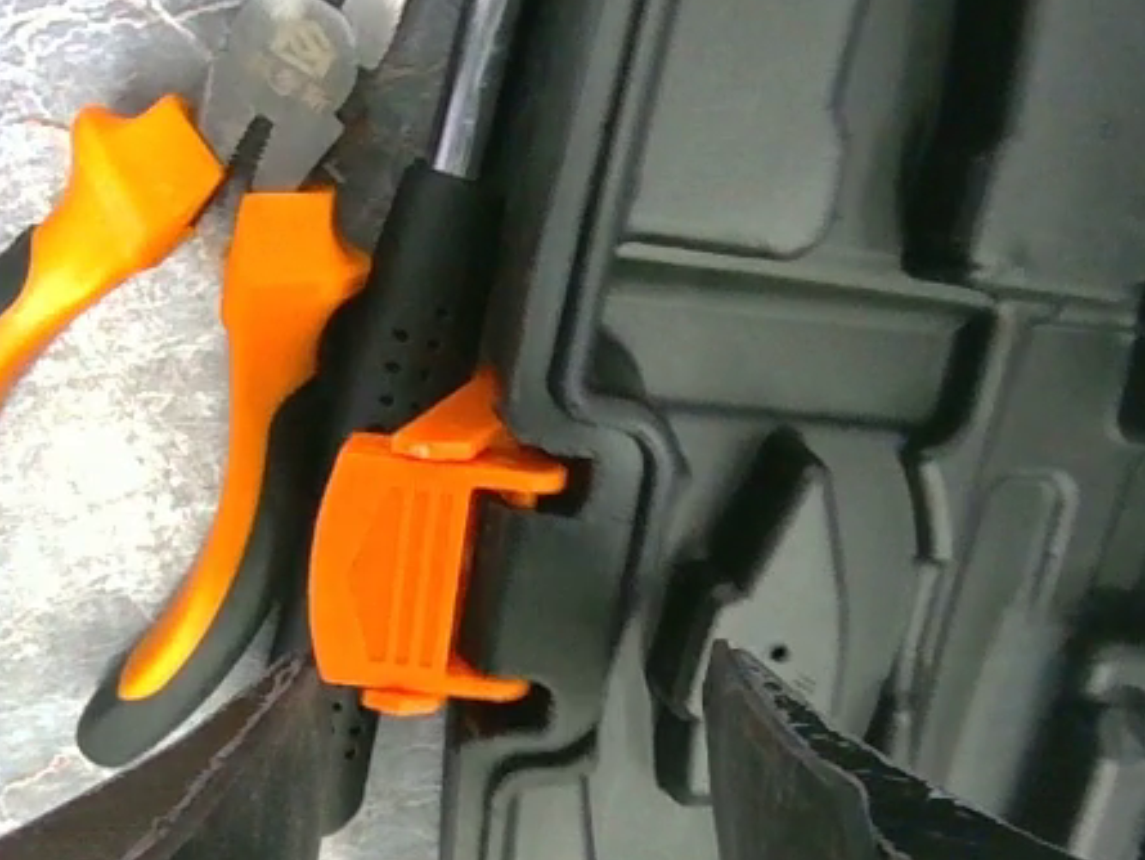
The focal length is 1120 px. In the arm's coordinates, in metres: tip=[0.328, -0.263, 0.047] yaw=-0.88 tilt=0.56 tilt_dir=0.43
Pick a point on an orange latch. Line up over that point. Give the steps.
Orange latch: pixel (415, 472)
Spot straight below the gripper: (520, 677)
Error right in the picture ≈ -0.014 m
Error up in the picture ≈ 0.033 m
Picture right, in the arm's axes = (cos(yaw), sin(yaw)) = (cos(-0.88), sin(-0.88)) = (0.637, -0.771)
Picture up, in the arm's axes = (-sin(yaw), cos(yaw)) = (0.771, 0.637)
Move = error right × picture right + error up × picture up = -0.014 × (0.637, -0.771) + 0.033 × (0.771, 0.637) = (0.017, 0.032) m
New position = tip + move = (0.328, -0.263) + (0.017, 0.032) = (0.345, -0.231) m
Distance to move = √(0.017² + 0.032²) = 0.036 m
Lined up before the move (within 0.02 m)? 0.036 ≥ 0.02, so no
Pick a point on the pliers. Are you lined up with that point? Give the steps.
Pliers: pixel (158, 160)
Spot straight below the gripper: (520, 677)
Error right in the picture ≈ -0.043 m
Error up in the picture ≈ 0.066 m
Picture right, in the arm's axes = (cos(yaw), sin(yaw)) = (cos(-0.88), sin(-0.88)) = (0.637, -0.771)
Picture up, in the arm's axes = (-sin(yaw), cos(yaw)) = (0.771, 0.637)
Move = error right × picture right + error up × picture up = -0.043 × (0.637, -0.771) + 0.066 × (0.771, 0.637) = (0.023, 0.075) m
New position = tip + move = (0.328, -0.263) + (0.023, 0.075) = (0.351, -0.188) m
Distance to move = √(0.023² + 0.075²) = 0.078 m
Lined up (within 0.02 m)? 0.078 ≥ 0.02, so no
